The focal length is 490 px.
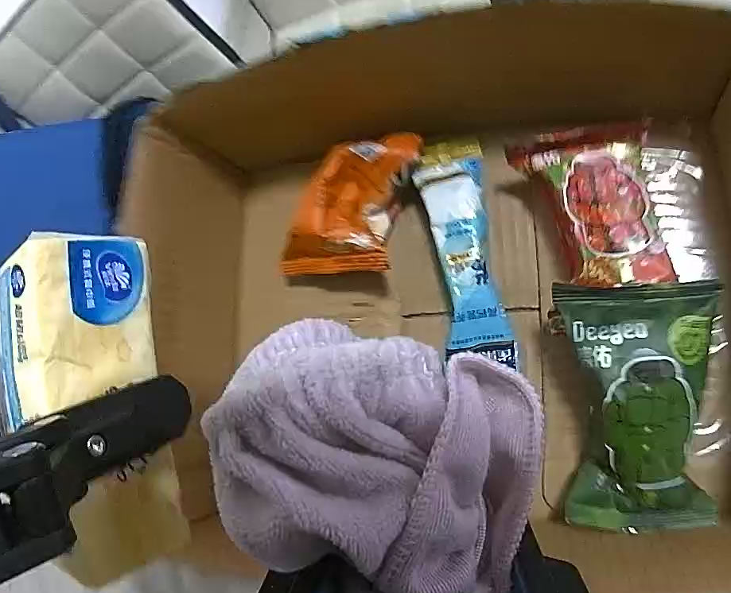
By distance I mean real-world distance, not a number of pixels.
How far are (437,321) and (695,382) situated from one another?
5.76 inches

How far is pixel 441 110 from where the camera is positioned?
0.900 ft

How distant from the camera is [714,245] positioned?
0.742ft

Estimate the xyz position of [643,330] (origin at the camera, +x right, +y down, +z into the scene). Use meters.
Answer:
(0.120, 0.011, 0.189)

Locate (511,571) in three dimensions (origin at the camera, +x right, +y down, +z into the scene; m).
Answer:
(0.029, 0.054, 0.084)

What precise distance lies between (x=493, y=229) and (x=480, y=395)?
206mm

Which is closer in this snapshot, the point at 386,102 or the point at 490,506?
the point at 490,506

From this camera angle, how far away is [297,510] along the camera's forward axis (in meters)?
0.079

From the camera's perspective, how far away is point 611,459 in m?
0.191

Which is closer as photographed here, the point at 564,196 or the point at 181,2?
the point at 564,196

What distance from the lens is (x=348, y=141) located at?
0.312 m

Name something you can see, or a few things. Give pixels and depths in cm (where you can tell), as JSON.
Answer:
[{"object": "bunched lilac towel", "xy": [379, 458], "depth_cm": 8.3}, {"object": "blue-white packet", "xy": [466, 251], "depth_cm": 25.6}, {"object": "green snack bag", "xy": [641, 402], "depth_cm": 18.3}, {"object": "blue mat", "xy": [5, 203]}, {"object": "tissue pack", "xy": [68, 323]}, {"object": "red snack bag", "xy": [609, 203], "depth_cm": 22.6}]

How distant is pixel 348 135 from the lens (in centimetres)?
30.5

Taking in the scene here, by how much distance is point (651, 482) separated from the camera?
0.579ft

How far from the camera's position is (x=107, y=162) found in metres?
0.800

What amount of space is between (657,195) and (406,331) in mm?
169

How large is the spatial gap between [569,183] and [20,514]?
0.252m

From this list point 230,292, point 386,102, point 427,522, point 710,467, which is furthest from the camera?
point 230,292
